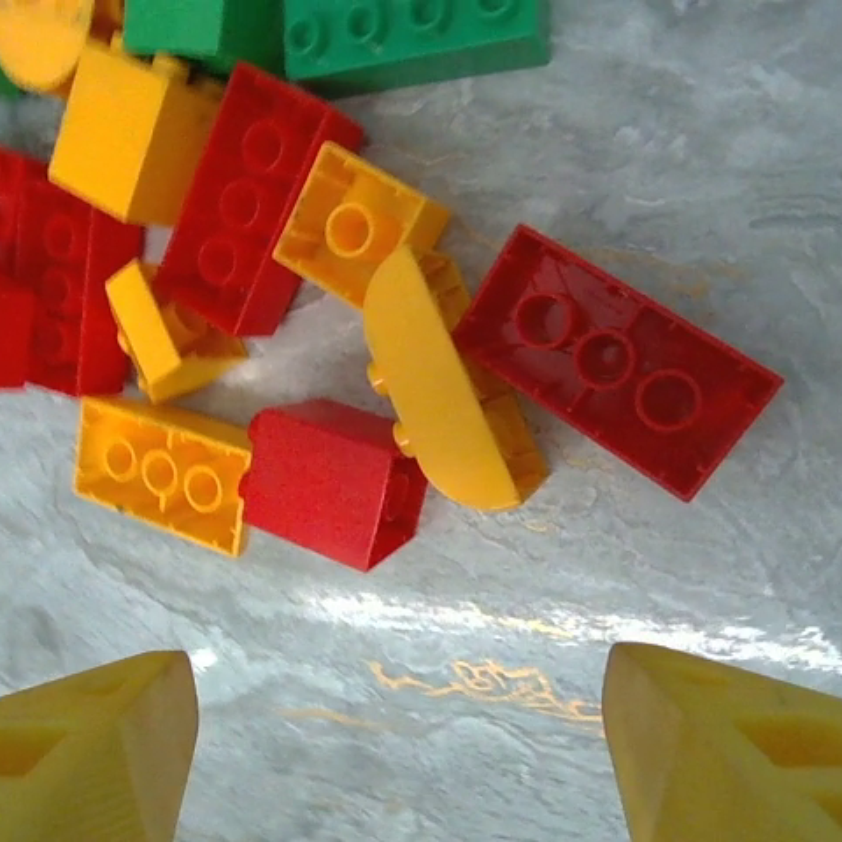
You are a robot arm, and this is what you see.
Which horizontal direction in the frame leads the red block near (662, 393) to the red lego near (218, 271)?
Left.
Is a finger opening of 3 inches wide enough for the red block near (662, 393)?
Yes.
